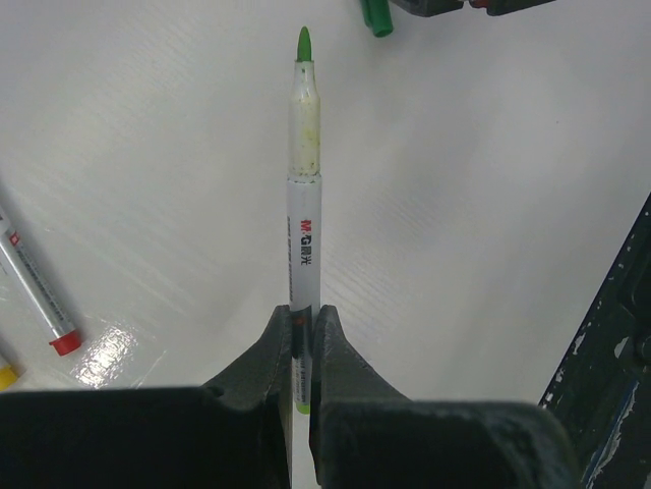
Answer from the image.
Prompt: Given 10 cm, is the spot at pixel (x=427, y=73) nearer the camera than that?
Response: No.

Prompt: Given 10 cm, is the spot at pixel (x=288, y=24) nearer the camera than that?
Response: No.

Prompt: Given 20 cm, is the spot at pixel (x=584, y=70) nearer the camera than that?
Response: No.

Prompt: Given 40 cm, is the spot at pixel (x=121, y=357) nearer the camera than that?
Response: Yes.

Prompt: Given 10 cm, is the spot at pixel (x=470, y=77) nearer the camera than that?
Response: No.

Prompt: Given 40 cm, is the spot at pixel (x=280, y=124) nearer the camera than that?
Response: Yes.

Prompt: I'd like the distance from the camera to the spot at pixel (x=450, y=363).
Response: 23.7 cm.

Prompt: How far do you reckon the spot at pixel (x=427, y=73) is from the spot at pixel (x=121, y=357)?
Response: 22.1 cm.

